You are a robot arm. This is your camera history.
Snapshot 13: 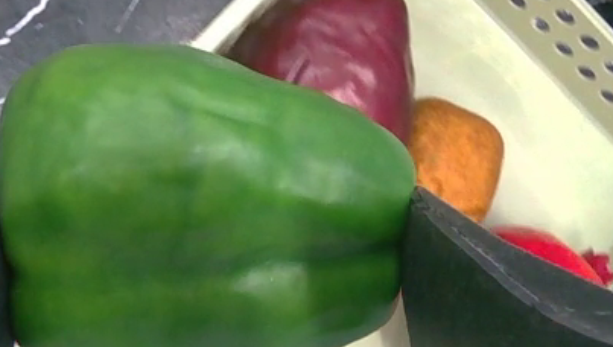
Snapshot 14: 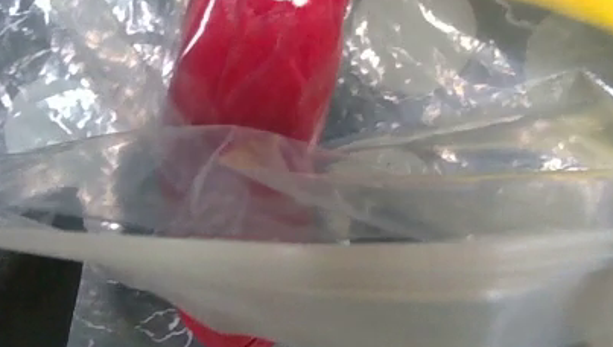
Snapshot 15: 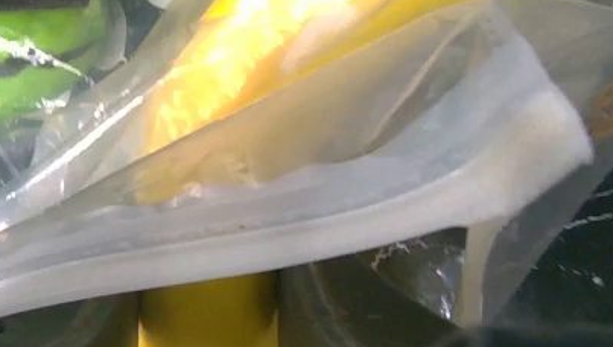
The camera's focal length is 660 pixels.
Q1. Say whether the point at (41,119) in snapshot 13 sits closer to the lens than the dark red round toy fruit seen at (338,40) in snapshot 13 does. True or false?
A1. True

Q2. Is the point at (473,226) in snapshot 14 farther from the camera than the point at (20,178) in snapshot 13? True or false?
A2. True

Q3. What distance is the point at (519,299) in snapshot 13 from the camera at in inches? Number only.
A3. 4

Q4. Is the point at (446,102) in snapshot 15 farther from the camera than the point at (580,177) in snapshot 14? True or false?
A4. False

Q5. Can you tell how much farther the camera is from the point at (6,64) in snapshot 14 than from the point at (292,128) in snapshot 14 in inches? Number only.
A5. 2

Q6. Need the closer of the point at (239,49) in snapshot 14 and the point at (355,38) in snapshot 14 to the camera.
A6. point at (239,49) in snapshot 14

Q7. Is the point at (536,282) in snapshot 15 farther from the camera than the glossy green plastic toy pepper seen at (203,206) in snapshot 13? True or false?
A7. True

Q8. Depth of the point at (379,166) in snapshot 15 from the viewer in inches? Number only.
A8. 4

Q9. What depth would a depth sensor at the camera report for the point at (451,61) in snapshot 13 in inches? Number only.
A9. 12

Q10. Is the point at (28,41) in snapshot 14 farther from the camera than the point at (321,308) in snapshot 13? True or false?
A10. True

